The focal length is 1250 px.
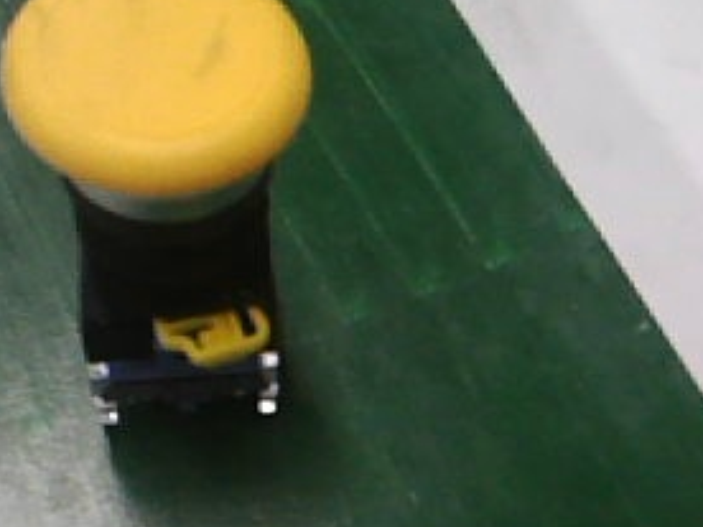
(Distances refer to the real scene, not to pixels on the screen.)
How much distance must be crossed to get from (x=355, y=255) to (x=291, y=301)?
0.051 ft

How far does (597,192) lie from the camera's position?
329mm

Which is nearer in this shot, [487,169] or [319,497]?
[319,497]

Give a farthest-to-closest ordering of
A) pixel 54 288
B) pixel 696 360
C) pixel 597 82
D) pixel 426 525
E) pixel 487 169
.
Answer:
pixel 597 82, pixel 696 360, pixel 487 169, pixel 54 288, pixel 426 525

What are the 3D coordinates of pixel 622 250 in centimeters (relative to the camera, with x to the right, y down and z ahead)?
(6.9, -0.3, 31.9)

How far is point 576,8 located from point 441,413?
0.607ft

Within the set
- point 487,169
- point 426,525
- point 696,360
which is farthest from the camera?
point 696,360

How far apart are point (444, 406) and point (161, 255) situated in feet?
0.230

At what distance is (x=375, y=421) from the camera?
21.5 centimetres

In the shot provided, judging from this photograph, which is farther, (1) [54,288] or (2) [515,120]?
(2) [515,120]

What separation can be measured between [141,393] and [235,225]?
0.164 ft

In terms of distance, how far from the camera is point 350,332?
0.738 feet

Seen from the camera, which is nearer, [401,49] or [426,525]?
[426,525]

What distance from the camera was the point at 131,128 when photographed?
0.140m

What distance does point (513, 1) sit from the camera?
36.3 centimetres

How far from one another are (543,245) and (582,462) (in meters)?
0.045

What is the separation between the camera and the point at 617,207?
0.327m

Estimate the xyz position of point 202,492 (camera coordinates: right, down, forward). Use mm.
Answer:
(-25, 38, 206)

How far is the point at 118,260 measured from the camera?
0.171m

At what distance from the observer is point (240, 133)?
14.2 cm

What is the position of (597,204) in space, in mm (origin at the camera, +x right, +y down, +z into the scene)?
(64, -15, 327)

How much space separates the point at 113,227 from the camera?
0.527 ft

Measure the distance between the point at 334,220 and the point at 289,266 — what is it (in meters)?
0.014
